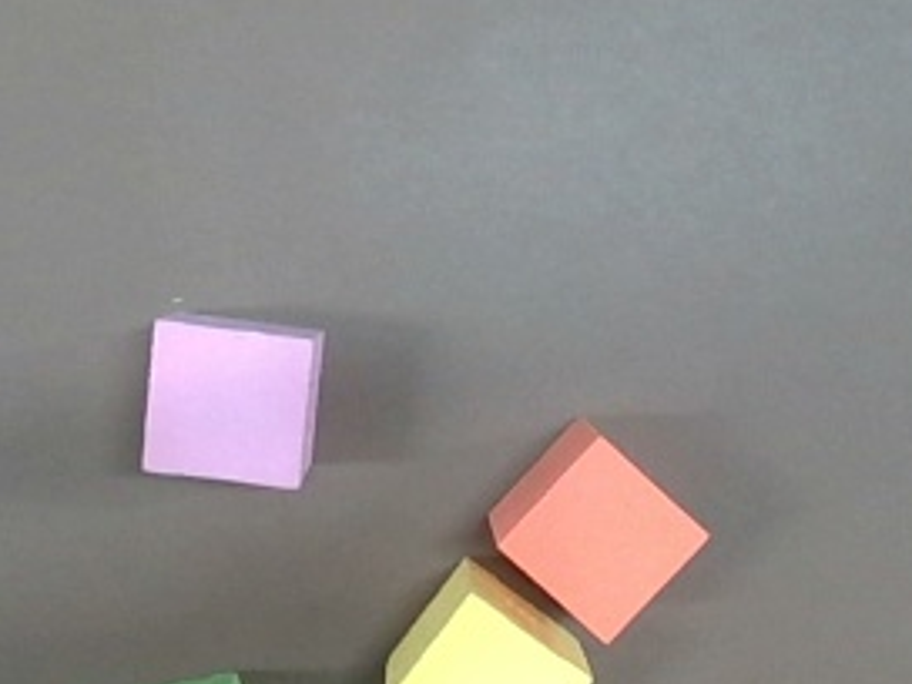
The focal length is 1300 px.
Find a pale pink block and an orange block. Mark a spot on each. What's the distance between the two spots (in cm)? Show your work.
Pale pink block: at (236, 387), depth: about 50.1 cm
Orange block: at (585, 521), depth: about 50.5 cm
Gap across the image: about 14.4 cm
Depth gap = 50.5 - 50.1 = 0.4 cm
Total distance = sqrt(gap across the image^2 + depth gap^2) = sqrt(14.4^2 + 0.4^2) = 14.4 cm
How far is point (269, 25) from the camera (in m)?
0.540
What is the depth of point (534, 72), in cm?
54.3
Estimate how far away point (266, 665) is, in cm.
57.4
